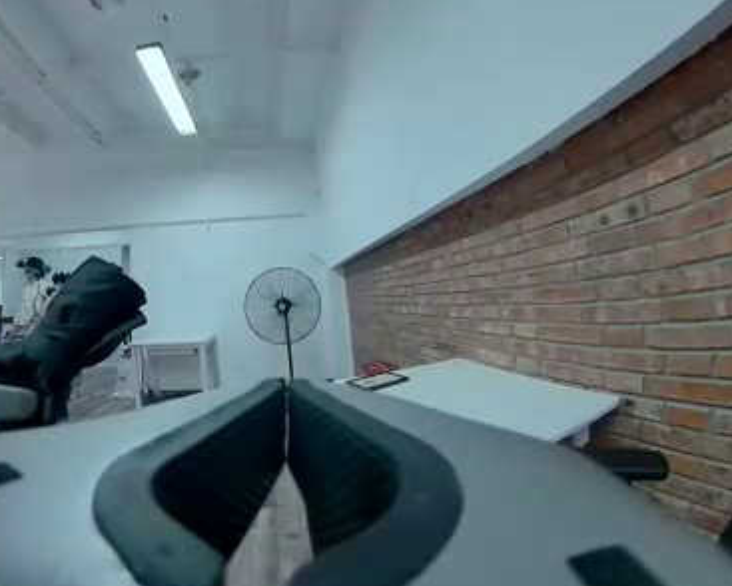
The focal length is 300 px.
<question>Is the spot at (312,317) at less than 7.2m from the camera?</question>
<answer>Yes.</answer>
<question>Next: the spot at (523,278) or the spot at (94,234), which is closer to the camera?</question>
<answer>The spot at (523,278) and the spot at (94,234) differ in depth, and the closer of them is the spot at (523,278).</answer>
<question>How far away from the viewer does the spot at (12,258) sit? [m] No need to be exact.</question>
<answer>The depth of the spot at (12,258) is 2.4m.</answer>
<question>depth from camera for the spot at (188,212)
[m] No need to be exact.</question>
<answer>In this image, the depth of the spot at (188,212) is roughly 3.0m.</answer>
